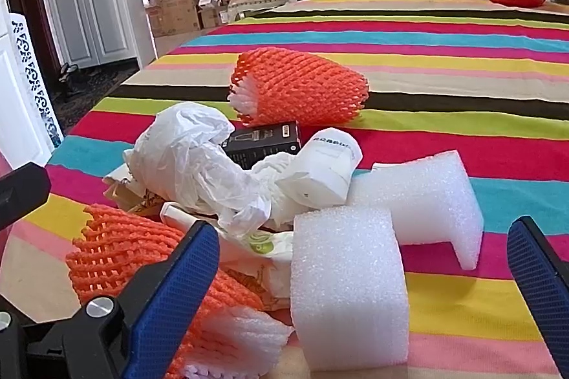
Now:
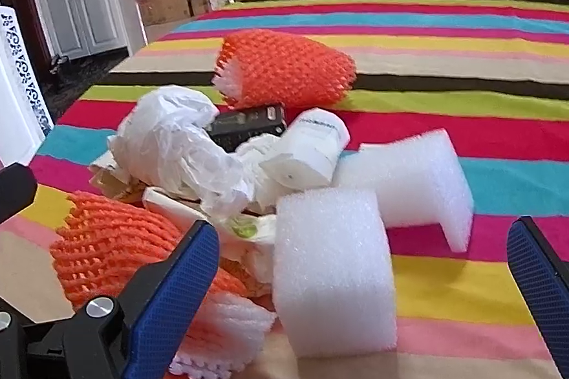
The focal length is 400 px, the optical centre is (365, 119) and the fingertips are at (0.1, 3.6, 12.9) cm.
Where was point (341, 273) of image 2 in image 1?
[357, 289]
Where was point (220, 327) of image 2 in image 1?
[235, 339]
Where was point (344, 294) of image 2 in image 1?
[359, 310]
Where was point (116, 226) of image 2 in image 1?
[134, 239]
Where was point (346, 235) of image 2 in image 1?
[361, 252]
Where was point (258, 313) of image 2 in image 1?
[275, 327]
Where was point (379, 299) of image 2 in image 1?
[393, 315]
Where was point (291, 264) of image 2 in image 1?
[307, 280]
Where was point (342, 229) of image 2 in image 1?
[357, 247]
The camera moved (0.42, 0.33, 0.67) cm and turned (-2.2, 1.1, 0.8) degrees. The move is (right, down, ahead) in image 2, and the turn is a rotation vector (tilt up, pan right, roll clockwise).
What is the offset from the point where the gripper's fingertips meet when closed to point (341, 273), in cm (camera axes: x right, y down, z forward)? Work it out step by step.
In image 1: (357, 289)
Lens distortion: small
Corrected for the turn = (357, 289) rotated by (2.2, -1.1, -0.8) degrees = (352, 271)
Shift in x = 352 - 341 = 11 px
Pixels from centre = 352 - 365 = -13 px
Depth = (focal length * move right - pixels from centre * move ahead) / shift = (400 * 0.42 - (-13) * 0.67) / 11 = (168 - (-8.71)) / 11 = 176.71 / 11 = 16.1 cm
Right of the camera ≈ -1.0 cm
Down from the camera ≈ 6.5 cm
From the fingertips = (right, down, depth) - fingertips = (-1.0, 6.5, 16.1) - (0.1, 3.6, 12.9) = (-1.1, 2.9, 3.2) cm
Would the fingertips close on that exact spot? no
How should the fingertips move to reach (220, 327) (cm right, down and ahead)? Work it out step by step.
In image 1: (235, 339)
Lens distortion: too large to triangulate
Depth ≈ 14.8 cm
Right of the camera ≈ -6.3 cm
Down from the camera ≈ 9.0 cm
From the fingertips = (right, down, depth) - fingertips = (-6.3, 9.0, 14.8) - (0.1, 3.6, 12.9) = (-6.4, 5.4, 1.9) cm
Would the fingertips close on that exact spot? no
